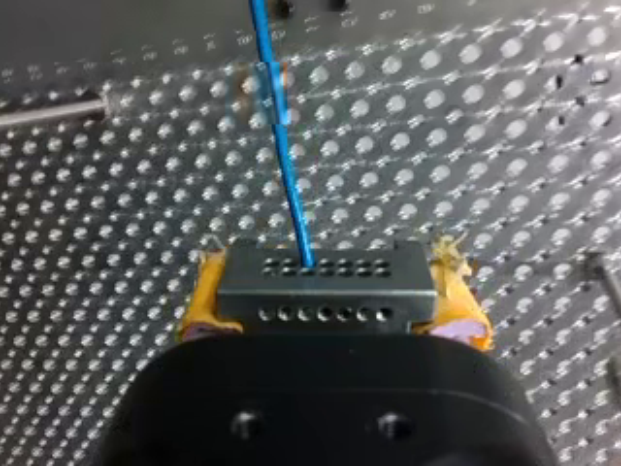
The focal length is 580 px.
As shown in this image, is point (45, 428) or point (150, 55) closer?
point (150, 55)

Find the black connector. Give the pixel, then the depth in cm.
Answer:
(323, 292), 10.8 cm

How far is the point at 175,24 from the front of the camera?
1.121 feet

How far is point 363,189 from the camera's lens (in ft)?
1.12

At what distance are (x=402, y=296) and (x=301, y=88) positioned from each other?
244 millimetres

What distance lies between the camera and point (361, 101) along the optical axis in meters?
0.33

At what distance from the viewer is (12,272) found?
0.42 metres

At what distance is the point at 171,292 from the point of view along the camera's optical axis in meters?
0.39

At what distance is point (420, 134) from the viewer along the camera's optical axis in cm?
32.4

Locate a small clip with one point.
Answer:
[268, 92]

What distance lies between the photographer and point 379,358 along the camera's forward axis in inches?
3.27

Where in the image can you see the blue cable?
(290,164)

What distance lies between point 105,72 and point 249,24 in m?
0.10

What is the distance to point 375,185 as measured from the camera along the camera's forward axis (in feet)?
1.11

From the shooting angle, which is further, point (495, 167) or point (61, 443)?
point (61, 443)

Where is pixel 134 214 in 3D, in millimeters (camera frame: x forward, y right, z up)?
(385, -114, 12)

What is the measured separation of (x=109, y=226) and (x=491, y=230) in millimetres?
245

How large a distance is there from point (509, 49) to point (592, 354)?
18.9 cm

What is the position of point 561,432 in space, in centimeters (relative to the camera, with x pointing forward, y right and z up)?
(37.0, 16.2, -12.8)
